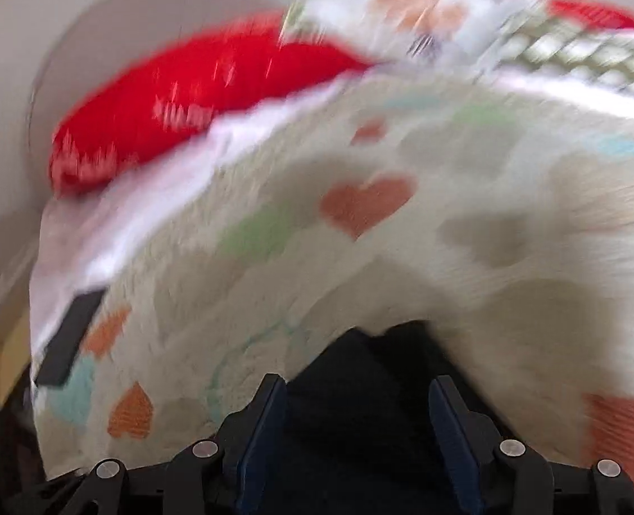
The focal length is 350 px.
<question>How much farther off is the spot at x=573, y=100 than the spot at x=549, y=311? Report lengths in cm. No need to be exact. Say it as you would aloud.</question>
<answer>Seventeen centimetres</answer>
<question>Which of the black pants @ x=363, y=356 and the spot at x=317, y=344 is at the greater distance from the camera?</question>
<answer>The spot at x=317, y=344</answer>
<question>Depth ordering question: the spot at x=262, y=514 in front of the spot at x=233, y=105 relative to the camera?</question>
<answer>Yes</answer>
